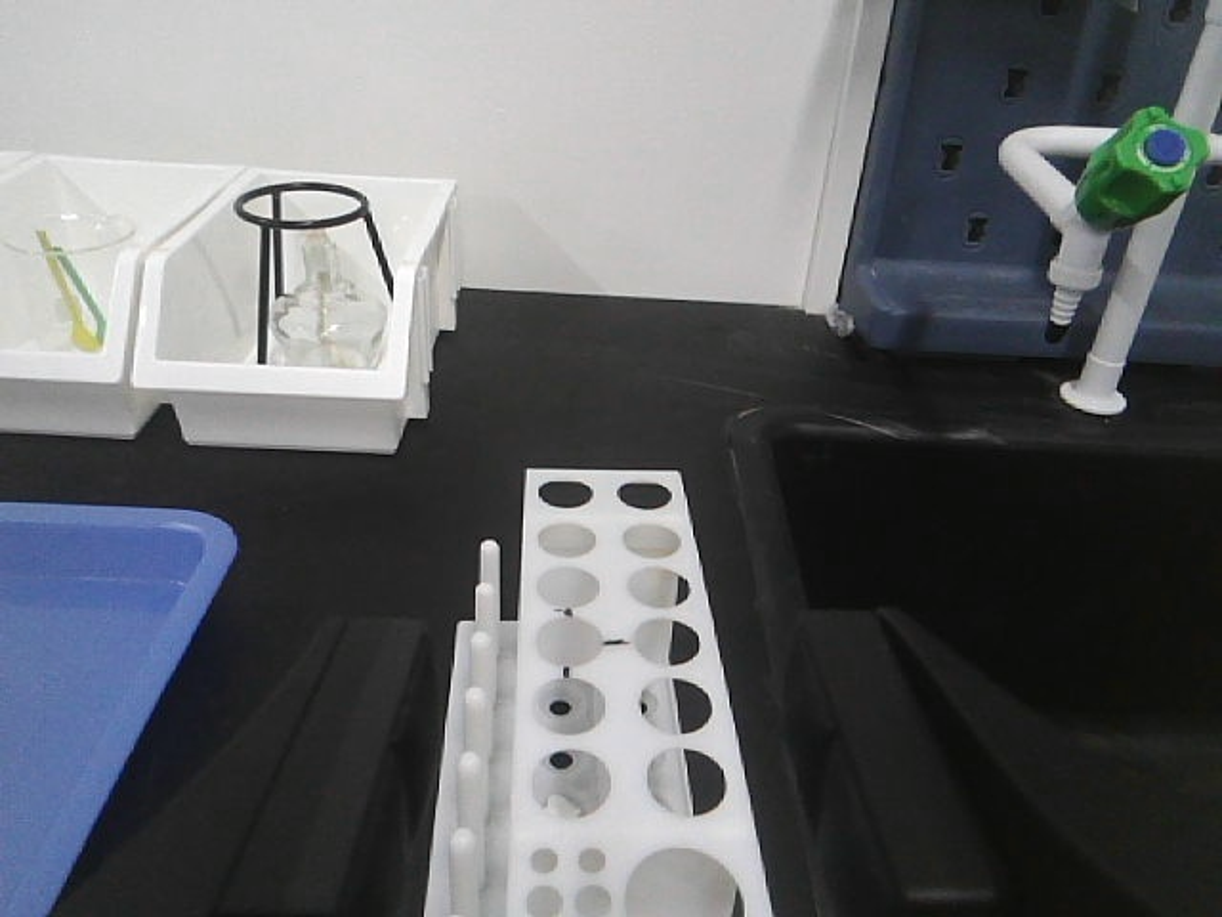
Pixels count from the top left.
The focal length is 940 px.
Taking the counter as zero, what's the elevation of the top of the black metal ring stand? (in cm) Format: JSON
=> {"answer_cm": 12.9}
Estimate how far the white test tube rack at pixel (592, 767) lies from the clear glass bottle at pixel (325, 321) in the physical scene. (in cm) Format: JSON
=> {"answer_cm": 42.2}
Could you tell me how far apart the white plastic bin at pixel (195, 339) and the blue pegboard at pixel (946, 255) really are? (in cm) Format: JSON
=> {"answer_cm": 56.3}
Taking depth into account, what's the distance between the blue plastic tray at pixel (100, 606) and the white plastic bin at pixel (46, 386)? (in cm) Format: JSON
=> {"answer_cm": 17.3}
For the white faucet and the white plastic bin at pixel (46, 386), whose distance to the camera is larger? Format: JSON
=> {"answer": "white plastic bin"}
